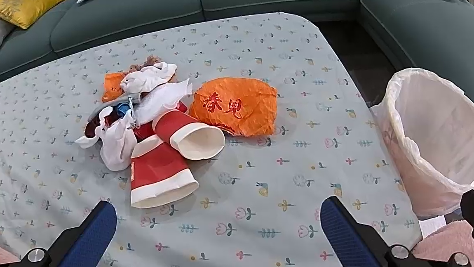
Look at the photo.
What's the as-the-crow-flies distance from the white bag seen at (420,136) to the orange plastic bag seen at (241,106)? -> 440 millimeters
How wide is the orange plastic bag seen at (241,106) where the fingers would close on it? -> 90 millimeters
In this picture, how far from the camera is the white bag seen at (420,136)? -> 445 millimeters
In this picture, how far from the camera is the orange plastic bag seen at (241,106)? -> 379 millimeters
